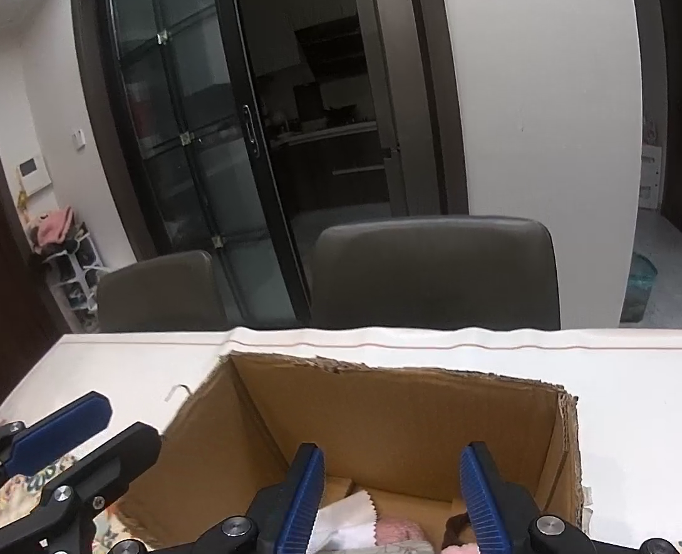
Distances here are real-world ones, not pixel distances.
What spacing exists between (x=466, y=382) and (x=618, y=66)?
121.1cm

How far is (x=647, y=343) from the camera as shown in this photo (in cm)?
36.9

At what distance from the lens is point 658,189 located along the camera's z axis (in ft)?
7.989

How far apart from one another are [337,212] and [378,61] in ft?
6.799

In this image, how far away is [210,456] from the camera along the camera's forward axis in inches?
9.51

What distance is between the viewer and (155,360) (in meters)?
0.597

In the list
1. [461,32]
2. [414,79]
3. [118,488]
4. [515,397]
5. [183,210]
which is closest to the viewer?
[118,488]

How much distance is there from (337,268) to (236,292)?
54.85 inches

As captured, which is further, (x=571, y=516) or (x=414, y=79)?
(x=414, y=79)

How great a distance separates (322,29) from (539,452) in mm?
3604

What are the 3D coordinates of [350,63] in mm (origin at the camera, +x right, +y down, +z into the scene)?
(21, -1939, 3106)

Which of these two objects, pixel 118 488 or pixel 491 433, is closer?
pixel 118 488

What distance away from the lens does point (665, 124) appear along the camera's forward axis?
7.141 ft

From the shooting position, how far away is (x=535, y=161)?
1072 millimetres

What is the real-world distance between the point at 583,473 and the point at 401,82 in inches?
53.42

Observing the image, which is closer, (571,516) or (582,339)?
(571,516)

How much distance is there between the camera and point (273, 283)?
5.925 ft

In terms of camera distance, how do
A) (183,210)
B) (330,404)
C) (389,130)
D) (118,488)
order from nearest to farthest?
(118,488) → (330,404) → (389,130) → (183,210)

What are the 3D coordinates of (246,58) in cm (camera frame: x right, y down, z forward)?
(-37.9, -84.7, 128.1)

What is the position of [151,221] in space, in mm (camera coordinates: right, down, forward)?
(-962, -314, 1788)

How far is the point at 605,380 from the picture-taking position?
342 mm

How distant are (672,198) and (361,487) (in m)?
3.414

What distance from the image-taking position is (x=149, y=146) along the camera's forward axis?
160.6cm
